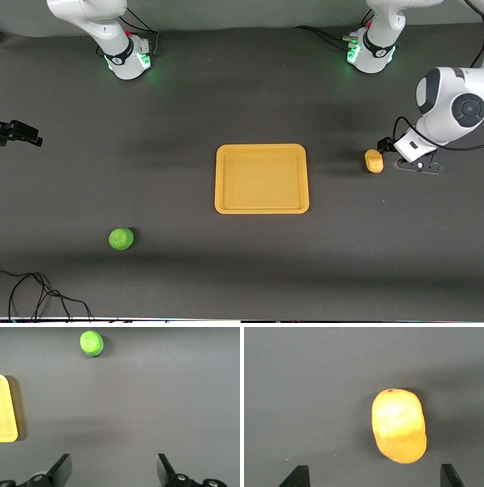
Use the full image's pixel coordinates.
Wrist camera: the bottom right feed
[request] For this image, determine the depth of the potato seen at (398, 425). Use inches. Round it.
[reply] 9 in
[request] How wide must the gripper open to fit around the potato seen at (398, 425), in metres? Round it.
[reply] 0.06 m
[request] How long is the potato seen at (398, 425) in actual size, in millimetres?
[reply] 84 mm
